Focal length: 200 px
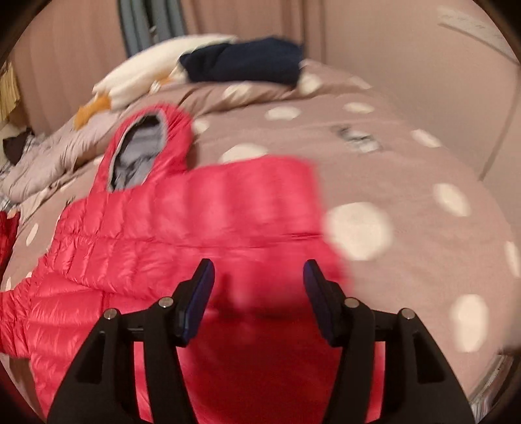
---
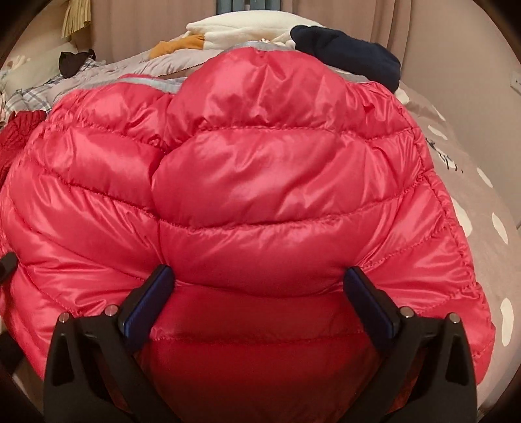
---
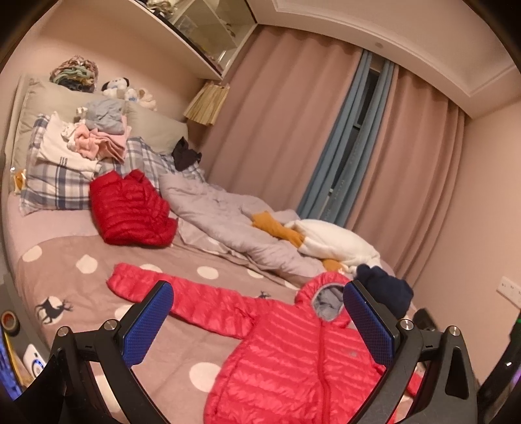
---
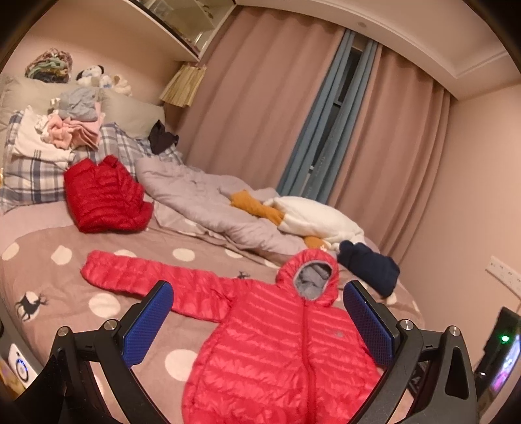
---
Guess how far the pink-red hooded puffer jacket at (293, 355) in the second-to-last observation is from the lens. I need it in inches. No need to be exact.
14
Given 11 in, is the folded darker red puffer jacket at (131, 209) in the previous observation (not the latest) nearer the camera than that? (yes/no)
No
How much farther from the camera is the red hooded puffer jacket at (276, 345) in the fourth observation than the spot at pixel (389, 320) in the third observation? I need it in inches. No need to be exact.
10
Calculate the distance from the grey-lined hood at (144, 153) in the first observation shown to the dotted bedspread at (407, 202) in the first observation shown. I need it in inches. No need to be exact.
16
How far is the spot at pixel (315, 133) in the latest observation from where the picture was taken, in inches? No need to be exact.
52
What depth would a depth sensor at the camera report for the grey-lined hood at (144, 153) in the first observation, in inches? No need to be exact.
11
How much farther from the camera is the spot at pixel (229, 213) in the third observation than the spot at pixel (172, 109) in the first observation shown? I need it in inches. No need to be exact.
29
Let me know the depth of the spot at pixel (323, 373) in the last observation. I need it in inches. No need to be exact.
11
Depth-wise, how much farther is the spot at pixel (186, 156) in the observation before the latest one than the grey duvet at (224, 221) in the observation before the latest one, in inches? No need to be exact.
13
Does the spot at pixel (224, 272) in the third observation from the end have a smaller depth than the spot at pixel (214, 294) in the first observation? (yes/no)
Yes
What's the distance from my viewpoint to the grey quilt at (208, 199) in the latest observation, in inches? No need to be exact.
37
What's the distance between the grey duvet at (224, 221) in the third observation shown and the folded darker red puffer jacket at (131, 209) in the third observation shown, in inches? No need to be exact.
18
